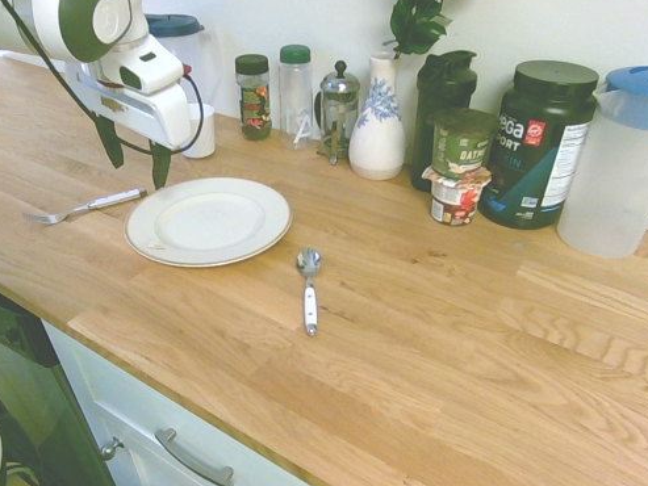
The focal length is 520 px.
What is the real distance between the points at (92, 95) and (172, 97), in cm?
14.1
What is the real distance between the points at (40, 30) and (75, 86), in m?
0.22
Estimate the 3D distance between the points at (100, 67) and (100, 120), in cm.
13.2
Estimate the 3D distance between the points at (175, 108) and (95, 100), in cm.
14.1
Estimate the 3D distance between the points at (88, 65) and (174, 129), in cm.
12.2
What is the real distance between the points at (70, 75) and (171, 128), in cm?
18.0
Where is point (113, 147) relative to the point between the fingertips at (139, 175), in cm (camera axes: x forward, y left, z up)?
-1.7, 3.4, 3.8
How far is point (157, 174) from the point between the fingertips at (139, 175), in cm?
6.1
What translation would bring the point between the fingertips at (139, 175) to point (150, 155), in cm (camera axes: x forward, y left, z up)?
-6.5, -3.6, 1.5
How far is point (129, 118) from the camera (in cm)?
69.0
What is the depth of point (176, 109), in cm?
65.2
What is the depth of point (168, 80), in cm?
63.1
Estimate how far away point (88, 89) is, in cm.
70.2
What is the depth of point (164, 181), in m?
0.77
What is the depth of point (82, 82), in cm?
70.0
